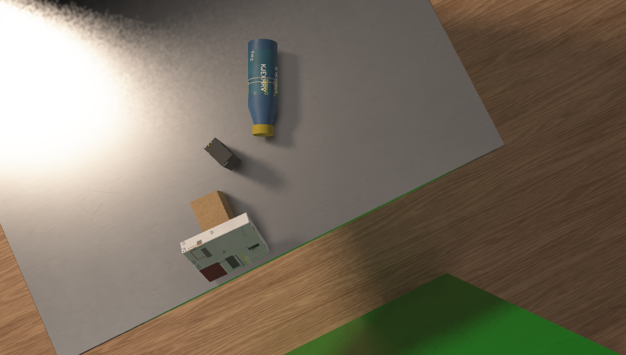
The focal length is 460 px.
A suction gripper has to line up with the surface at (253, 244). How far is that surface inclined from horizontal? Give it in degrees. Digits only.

51

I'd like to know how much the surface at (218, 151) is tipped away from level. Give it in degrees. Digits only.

0

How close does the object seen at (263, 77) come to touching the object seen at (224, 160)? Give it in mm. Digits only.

38

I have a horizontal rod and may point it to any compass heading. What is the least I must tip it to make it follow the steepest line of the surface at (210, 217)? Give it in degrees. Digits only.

0

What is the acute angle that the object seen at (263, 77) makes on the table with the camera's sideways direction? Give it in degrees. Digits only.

89

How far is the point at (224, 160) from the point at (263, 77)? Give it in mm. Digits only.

132

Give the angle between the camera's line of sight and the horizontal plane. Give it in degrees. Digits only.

86

